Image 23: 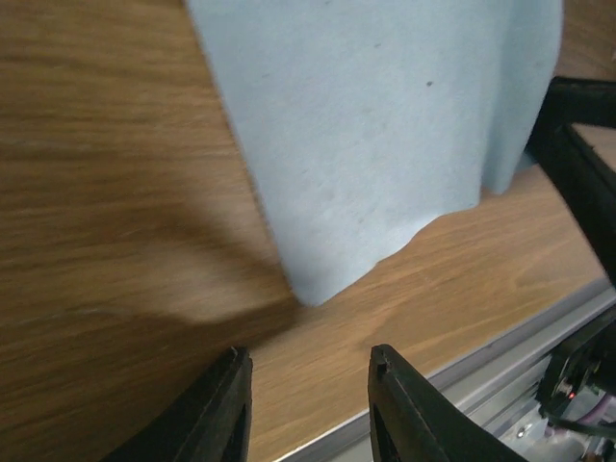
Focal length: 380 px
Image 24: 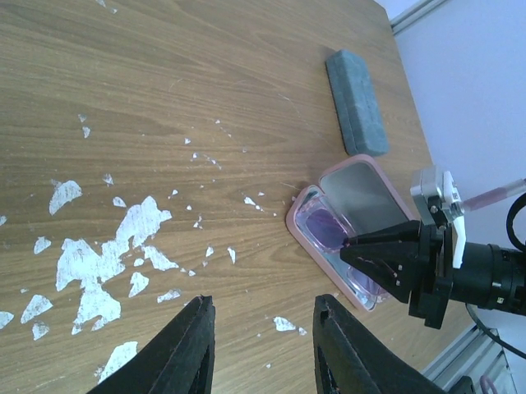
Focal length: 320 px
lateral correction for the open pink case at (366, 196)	right
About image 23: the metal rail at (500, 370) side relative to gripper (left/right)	right
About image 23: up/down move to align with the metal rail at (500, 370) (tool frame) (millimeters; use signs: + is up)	-107
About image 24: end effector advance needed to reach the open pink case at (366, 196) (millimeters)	259
